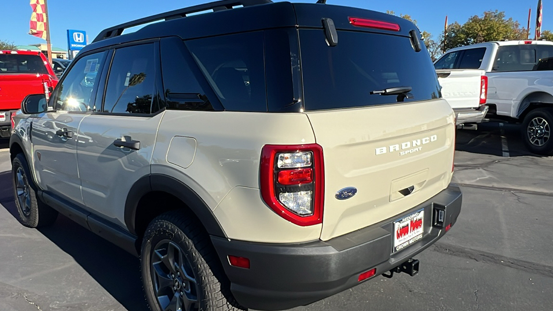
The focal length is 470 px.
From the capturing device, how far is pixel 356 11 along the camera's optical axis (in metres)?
2.73

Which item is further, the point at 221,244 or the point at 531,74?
the point at 531,74

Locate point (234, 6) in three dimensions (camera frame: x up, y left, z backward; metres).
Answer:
(0.88, 0.25, -2.73)

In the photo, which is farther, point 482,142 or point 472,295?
point 482,142

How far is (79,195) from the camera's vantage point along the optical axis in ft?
12.0

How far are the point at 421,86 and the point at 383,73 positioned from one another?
47 cm

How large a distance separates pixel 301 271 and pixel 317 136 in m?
0.64

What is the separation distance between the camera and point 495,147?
9558 mm

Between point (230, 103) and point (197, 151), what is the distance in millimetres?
306

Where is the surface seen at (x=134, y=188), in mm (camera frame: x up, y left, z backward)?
(-202, 875, -2854)

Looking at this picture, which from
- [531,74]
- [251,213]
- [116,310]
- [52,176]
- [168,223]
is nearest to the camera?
[251,213]

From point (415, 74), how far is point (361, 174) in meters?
1.12

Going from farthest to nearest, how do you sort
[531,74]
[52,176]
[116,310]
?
[531,74] → [52,176] → [116,310]

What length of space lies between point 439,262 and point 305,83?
7.88 ft

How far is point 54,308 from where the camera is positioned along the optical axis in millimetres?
3260

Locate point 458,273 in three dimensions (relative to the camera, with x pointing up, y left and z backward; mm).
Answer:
(-935, -1446, -3749)

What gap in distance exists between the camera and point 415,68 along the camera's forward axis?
3.18 metres

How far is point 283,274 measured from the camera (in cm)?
223

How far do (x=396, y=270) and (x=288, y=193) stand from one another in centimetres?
107

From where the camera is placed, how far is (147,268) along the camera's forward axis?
9.54 ft

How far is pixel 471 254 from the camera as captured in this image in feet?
13.5

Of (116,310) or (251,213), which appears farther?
(116,310)

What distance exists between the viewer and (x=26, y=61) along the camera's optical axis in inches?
446
